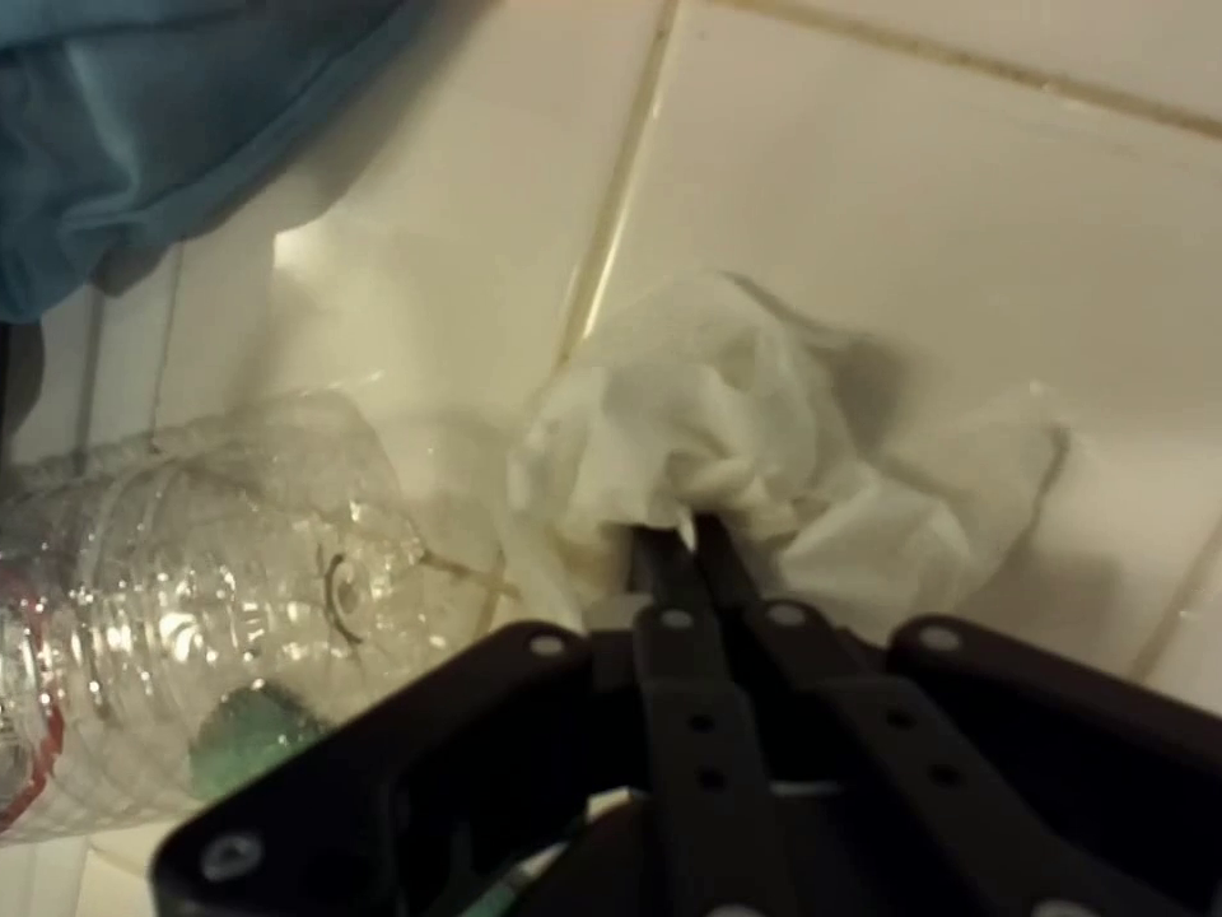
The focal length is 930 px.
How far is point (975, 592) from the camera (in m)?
0.162
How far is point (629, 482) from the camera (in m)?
0.154
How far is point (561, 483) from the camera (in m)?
0.162
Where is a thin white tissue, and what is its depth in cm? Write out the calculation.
Location: (689, 424)
Opposite edges: (551, 383), (1005, 552)
Apparent span = √((1005 − 551)² + (552 − 383)²) = 484 px
Physical span ≈ 8.2 cm
Depth = focal length × physical span ÷ apparent span = 930 × 8.2 ÷ 484 = 15.8 cm
